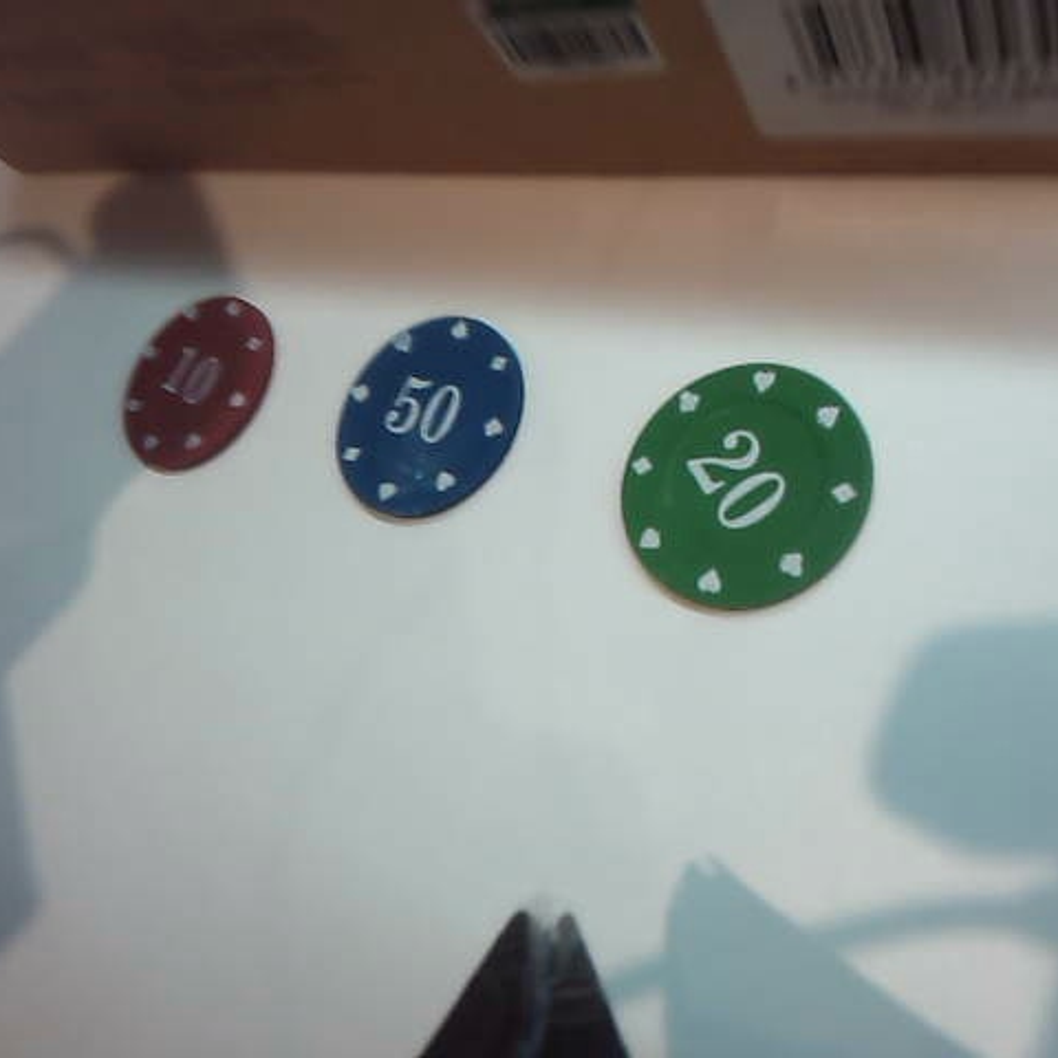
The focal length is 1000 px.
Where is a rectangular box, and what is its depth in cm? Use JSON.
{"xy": [351, 87], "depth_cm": 17.8}
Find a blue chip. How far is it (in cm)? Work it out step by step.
Location: (430, 417)
Edges: (355, 494), (506, 343)
Apparent span = √((506 - 355)² + (494 - 343)²) = 214 px
Physical span ≈ 3.8 cm
Distance from the camera = focal length · physical span / apparent span = 1000 · 3.8 / 214 = 17.8 cm
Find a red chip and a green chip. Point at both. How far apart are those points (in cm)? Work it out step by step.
Red chip: at (199, 380), depth ≈ 20.5 cm
Green chip: at (748, 474), depth ≈ 14.6 cm
Gap across the image ≈ 10.8 cm
Depth gap = 20.5 - 14.6 = 5.9 cm
Straight-line distance = √(gap across the image² + depth gap²) = √(10.8² + 5.9²) = 12.3 cm
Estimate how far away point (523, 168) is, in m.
0.186
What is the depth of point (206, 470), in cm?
19.7
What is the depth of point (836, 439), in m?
0.143
